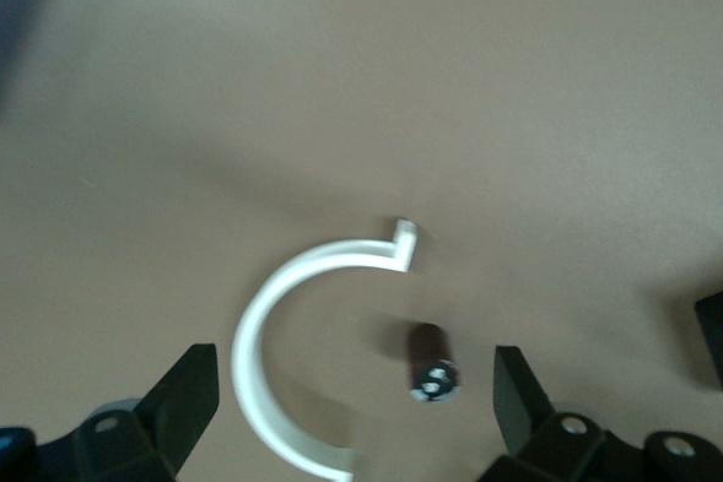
Which way, right or left, would I slide the gripper in a photo edit to move it away from the white curved clamp located at x=306, y=451? -> Right.
Placing cropped thumbnails of the white curved clamp located at x=306, y=451 and the capacitor located at x=432, y=368 side by side in their original left-to-right order, which would be at the right end, the white curved clamp located at x=306, y=451 or the capacitor located at x=432, y=368? -> The capacitor.
If this photo were flipped upside down, would the white curved clamp located at x=306, y=451 appear above the capacitor located at x=432, y=368? -> Yes.
